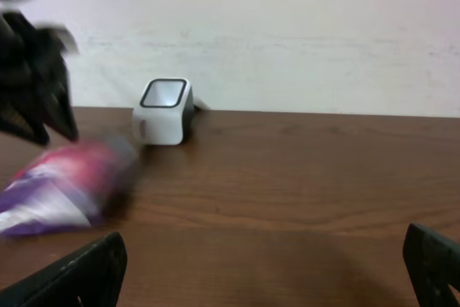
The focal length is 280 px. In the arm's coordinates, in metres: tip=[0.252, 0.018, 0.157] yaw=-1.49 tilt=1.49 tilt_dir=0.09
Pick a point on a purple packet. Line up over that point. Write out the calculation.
Purple packet: at (52, 200)
Where the gripper would land: below the image
Offset right in the image ≈ -0.223 m
Offset up in the image ≈ 0.161 m
Image right, in the arm's axes = (cos(yaw), sin(yaw)) = (cos(-1.49), sin(-1.49)) = (0.081, -0.997)
Image up, in the arm's axes = (-sin(yaw), cos(yaw)) = (0.997, 0.081)
Move = offset right × image right + offset up × image up = -0.223 × (0.081, -0.997) + 0.161 × (0.997, 0.081) = (0.142, 0.235) m
Target = tip + move = (0.252, 0.018) + (0.142, 0.235) = (0.394, 0.253) m
Distance to move = √(0.142² + 0.235²) = 0.275 m
Lined up already (within 0.02 m)? 0.275 ≥ 0.02, so no
